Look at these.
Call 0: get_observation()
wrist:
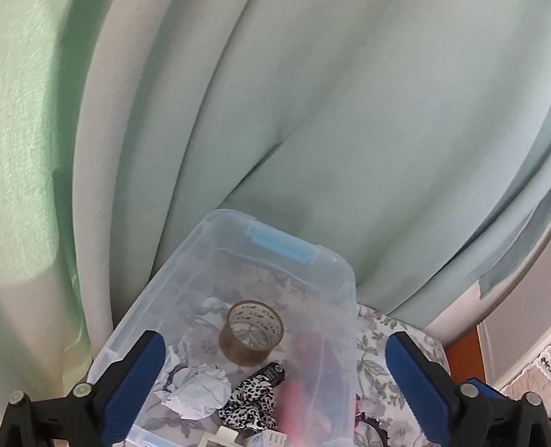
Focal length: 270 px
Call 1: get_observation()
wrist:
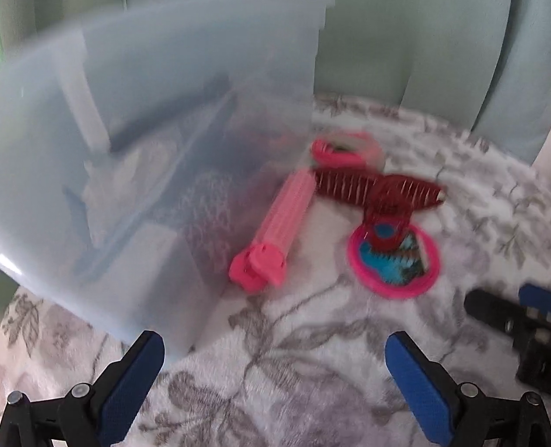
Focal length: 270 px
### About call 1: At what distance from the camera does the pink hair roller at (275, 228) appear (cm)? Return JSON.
{"value_cm": 17.5}

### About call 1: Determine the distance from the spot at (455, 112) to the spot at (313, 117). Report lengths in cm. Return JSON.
{"value_cm": 19.7}

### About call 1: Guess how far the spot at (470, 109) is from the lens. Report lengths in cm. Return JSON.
{"value_cm": 26.3}

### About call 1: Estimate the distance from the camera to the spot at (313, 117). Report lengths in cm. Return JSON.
{"value_cm": 33.3}

